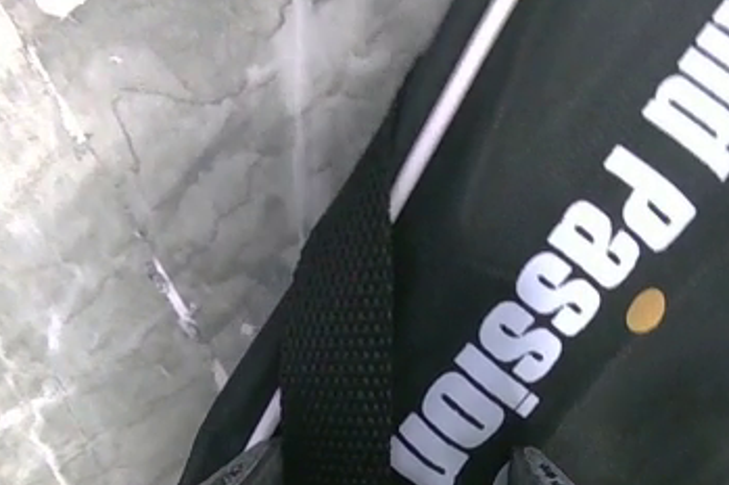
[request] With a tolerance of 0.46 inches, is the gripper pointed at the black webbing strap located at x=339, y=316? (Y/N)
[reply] N
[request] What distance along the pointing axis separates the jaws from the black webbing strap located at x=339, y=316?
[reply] 1.4 centimeters along the approach axis.
